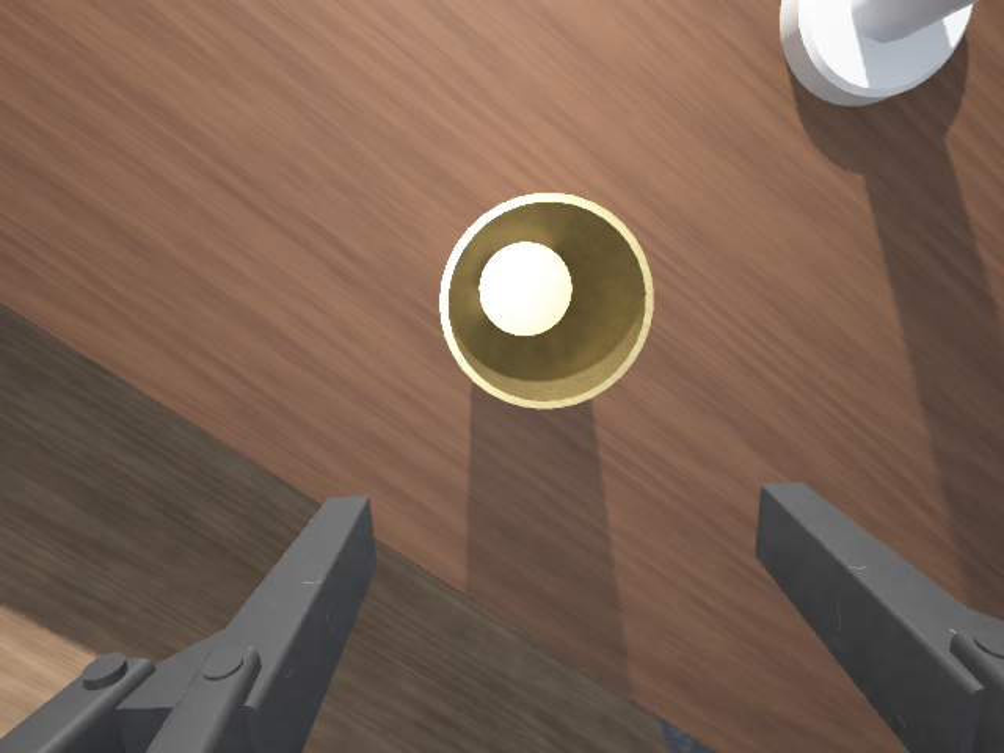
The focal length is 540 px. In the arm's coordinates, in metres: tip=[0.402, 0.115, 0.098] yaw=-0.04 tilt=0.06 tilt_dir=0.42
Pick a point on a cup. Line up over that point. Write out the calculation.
Cup: pixel (546, 300)
Where the gripper would land: (525, 404)
Offset right in the picture ~ 0.022 m
Offset up in the picture ~ 0.033 m
Picture right, in the arm's axes = (cos(yaw), sin(yaw)) = (cos(-0.04), sin(-0.04)) = (0.999, -0.040)
Picture up, in the arm's axes = (-sin(yaw), cos(yaw)) = (0.040, 0.999)
Move = offset right * picture right + offset up * picture up = 0.022 * (0.999, -0.040) + 0.033 * (0.040, 0.999) = (0.023, 0.032) m
New position = tip + move = (0.402, 0.115) + (0.023, 0.032) = (0.425, 0.147) m
Distance to move = sqrt(0.023**2 + 0.032**2) = 0.039 m
Already lined up (within 0.02 m)? 0.039 >= 0.02, so no
